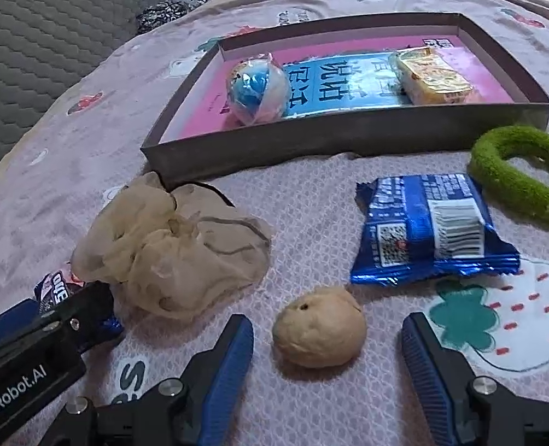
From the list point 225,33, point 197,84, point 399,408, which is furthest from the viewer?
point 225,33

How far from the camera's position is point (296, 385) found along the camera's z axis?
11.4 centimetres

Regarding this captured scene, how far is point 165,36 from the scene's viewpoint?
0.615 meters

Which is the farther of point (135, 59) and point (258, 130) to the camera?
point (135, 59)

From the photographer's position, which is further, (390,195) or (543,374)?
(390,195)

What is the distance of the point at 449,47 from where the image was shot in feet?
0.942

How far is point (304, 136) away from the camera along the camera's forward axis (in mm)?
209

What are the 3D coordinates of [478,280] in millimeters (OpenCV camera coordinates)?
(84, 24, 119)

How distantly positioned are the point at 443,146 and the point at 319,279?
0.124 m

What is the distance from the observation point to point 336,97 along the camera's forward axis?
0.261 metres

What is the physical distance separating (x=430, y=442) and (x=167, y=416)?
81 mm

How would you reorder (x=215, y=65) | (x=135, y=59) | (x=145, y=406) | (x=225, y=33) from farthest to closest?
(x=135, y=59) → (x=225, y=33) → (x=215, y=65) → (x=145, y=406)

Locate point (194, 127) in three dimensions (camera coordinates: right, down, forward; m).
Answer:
(-0.073, -0.085, 0.287)

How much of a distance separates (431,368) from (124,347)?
0.467 feet

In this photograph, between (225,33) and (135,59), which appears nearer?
(225,33)

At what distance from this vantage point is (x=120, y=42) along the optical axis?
0.936 metres

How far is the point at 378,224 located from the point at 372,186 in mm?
41

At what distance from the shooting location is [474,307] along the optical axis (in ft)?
0.367

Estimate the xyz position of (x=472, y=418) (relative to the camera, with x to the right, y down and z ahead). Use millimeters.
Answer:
(45, 47, 59)

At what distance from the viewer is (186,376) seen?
0.283 feet

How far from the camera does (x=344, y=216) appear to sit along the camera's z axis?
171 millimetres

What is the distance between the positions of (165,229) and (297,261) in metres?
0.063

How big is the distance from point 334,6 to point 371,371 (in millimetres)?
565
